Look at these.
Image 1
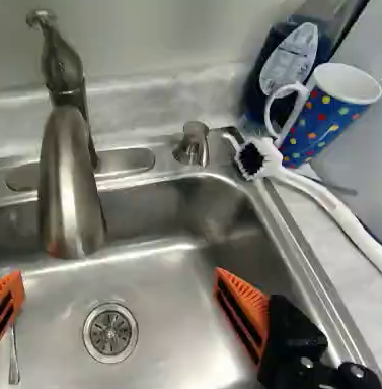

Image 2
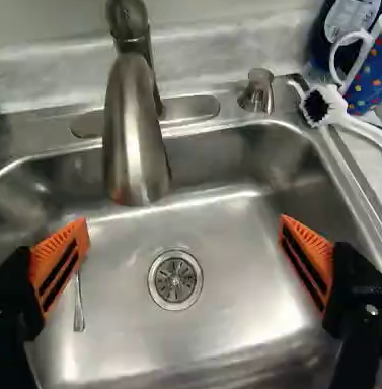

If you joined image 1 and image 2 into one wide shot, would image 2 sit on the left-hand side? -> Yes
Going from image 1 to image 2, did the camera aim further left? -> Yes
